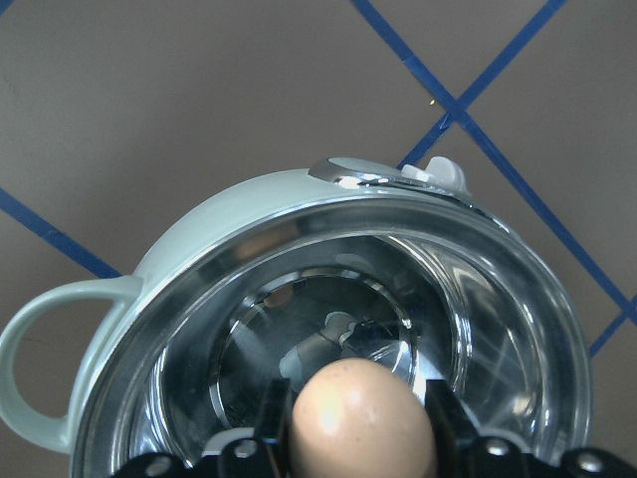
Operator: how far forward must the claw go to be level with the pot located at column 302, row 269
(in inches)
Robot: 4.5in.
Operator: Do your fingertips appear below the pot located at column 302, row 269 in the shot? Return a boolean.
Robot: True.
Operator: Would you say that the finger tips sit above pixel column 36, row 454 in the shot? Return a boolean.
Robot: True.
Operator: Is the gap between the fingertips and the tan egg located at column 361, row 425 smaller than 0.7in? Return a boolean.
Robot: False
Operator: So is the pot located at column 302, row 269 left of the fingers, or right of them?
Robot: Left.
